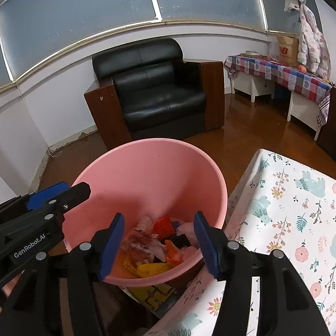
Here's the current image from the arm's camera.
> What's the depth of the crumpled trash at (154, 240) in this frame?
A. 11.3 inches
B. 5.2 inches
A
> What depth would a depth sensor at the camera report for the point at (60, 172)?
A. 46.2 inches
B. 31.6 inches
A
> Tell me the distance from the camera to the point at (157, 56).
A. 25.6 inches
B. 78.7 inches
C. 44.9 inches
C
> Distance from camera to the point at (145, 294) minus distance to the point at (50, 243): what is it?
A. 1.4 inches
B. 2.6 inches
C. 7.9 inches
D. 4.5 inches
C
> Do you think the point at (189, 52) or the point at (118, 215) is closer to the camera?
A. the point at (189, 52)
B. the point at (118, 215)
B
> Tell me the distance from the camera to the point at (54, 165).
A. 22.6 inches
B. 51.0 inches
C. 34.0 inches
B
